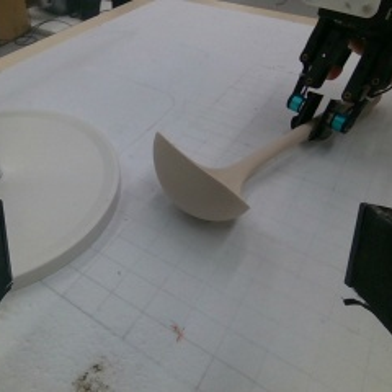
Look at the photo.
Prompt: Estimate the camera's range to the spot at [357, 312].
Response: approximately 227 mm

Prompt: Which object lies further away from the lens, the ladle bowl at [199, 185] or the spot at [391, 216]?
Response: the ladle bowl at [199, 185]

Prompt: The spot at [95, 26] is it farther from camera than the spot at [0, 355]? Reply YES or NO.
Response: YES

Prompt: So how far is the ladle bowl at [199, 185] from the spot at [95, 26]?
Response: approximately 487 mm

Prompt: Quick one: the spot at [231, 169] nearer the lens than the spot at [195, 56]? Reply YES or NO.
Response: YES

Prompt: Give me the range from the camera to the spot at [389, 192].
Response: approximately 323 mm

